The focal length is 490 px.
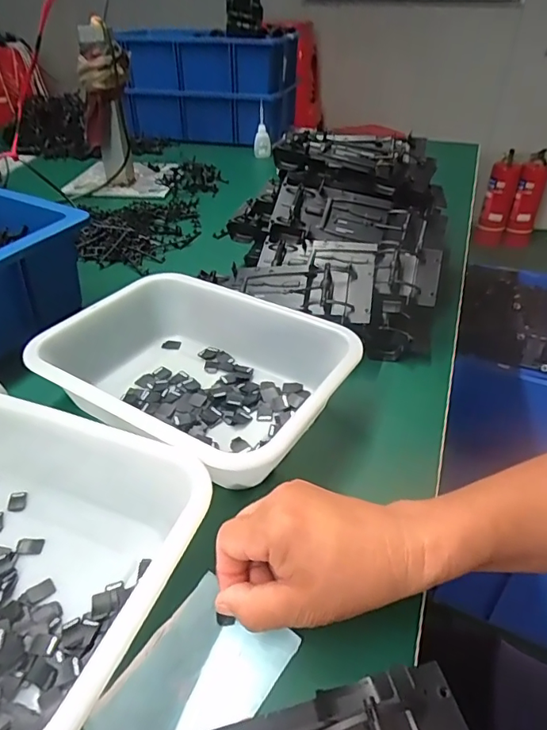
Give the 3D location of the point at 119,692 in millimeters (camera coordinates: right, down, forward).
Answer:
(-82, 174, 261)

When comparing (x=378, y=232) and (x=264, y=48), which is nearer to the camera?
(x=378, y=232)

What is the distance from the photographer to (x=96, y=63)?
30.85 inches

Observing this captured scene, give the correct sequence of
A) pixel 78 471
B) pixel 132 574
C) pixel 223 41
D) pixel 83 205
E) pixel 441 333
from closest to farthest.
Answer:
pixel 132 574
pixel 78 471
pixel 441 333
pixel 83 205
pixel 223 41

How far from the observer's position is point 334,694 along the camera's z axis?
244 mm

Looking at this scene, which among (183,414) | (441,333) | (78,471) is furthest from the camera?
(441,333)

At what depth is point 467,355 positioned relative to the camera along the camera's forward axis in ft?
4.029

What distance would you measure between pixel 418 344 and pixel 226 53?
899 mm

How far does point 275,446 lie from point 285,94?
3.819 ft

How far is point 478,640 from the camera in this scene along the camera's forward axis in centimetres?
49.3

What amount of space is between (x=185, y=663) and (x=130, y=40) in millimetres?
1306

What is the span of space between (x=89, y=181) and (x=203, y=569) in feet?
2.827

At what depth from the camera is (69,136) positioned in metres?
1.149

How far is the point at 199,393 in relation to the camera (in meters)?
0.443

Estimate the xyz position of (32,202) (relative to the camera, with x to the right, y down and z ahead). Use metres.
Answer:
(-0.269, -0.181, 0.549)

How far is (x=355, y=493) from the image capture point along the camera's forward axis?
1.294ft

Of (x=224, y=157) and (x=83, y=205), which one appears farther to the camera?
(x=224, y=157)

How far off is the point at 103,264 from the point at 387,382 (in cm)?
42.9

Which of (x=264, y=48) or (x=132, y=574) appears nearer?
(x=132, y=574)

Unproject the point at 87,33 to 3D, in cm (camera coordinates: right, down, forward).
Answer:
(-29.4, -52.3, 77.6)

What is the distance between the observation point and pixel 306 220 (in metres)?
0.566

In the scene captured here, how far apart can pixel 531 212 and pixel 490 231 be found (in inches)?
10.53

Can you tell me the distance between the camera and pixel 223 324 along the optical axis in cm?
49.1
